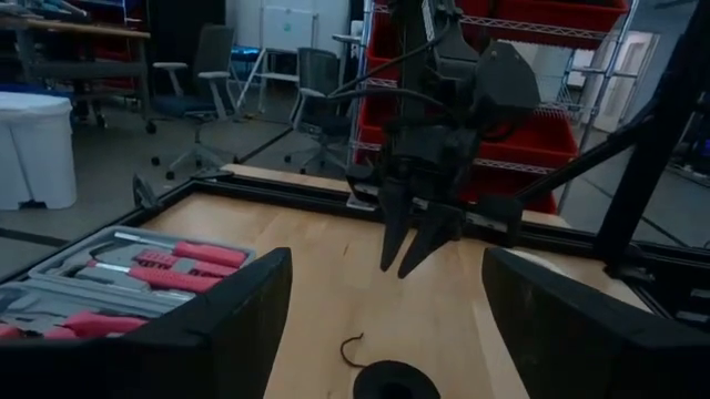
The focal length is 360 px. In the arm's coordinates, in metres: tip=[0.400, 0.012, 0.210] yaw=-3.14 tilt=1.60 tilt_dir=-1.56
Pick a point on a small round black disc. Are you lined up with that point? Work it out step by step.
Small round black disc: at (391, 380)
Going straight down, the gripper lands: below the image
Error right in the image ≈ 0.041 m
Error up in the image ≈ 0.136 m
Image right, in the arm's axes = (cos(yaw), sin(yaw)) = (cos(-3.14), sin(-3.14)) = (-1.000, -0.002)
Image up, in the arm's axes = (-sin(yaw), cos(yaw)) = (0.002, -1.000)
Move = error right × image right + error up × image up = 0.041 × (-1.000, -0.002) + 0.136 × (0.002, -1.000) = (-0.041, -0.136) m
New position = tip + move = (0.400, 0.012) + (-0.041, -0.136) = (0.359, -0.124) m
Distance to move = √((-0.041)² + (-0.136)²) = 0.142 m
Lined up (within 0.02 m)? 0.142 ≥ 0.02, so no
